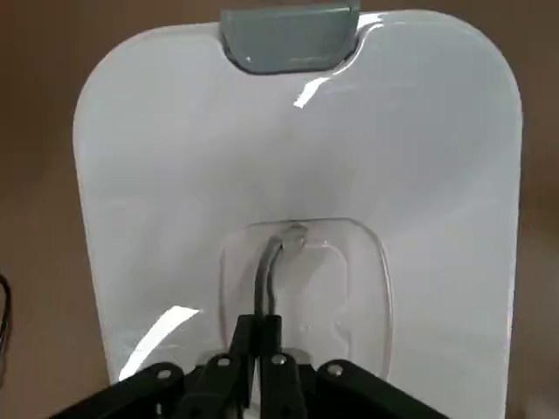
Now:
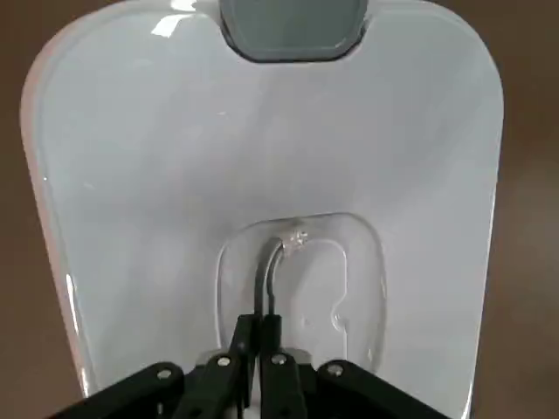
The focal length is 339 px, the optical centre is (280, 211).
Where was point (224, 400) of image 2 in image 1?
on the gripper
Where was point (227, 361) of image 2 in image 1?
on the gripper
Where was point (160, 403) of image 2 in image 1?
on the gripper
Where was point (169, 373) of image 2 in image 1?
on the gripper
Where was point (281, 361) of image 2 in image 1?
on the gripper
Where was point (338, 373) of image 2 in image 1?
on the gripper
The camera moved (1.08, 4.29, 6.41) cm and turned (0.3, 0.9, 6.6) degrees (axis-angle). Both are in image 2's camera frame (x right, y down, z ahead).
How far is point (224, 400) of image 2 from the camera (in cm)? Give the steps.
In image 1: it moves with the camera, so can't triangulate
Depth by eye ≈ 9.3 cm
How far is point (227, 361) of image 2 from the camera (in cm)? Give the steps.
In image 1: it moves with the camera, so can't triangulate
Depth by eye ≈ 10.9 cm
